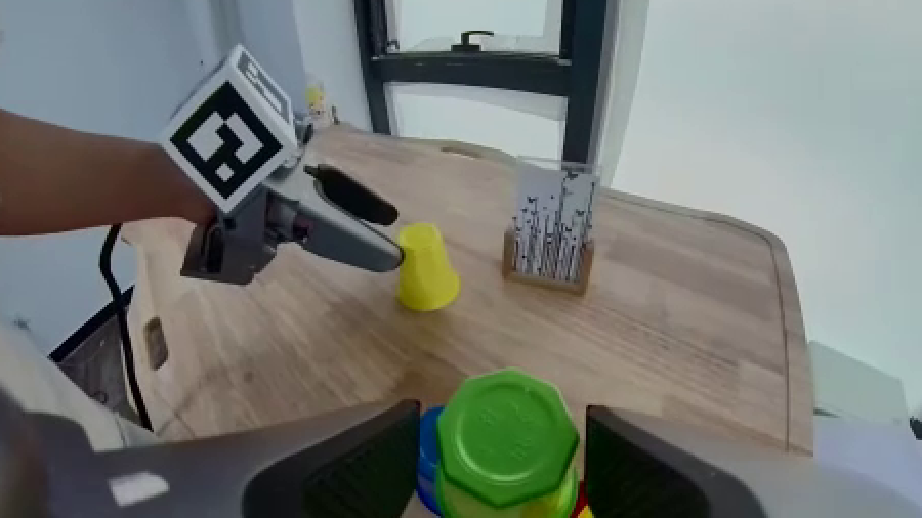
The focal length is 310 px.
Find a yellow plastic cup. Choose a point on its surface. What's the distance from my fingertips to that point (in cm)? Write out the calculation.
Where the fingertips would meet: at (484, 399), depth ≈ 10.7 cm
Yellow plastic cup: at (427, 279), depth ≈ 32.1 cm
Forward = object depth − fingertip depth = 32.1 − 10.7 = 21.4 cm
Right of the fingertips ≈ -7.4 cm
Down from the fingertips ≈ -2.6 cm
Distance = √(forward² + right² + down²) = √(21.4² + (-7.4)² + (-2.6)²) = 22.8 cm
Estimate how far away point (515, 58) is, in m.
0.819
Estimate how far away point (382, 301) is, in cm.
34.7
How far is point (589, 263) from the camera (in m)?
0.336
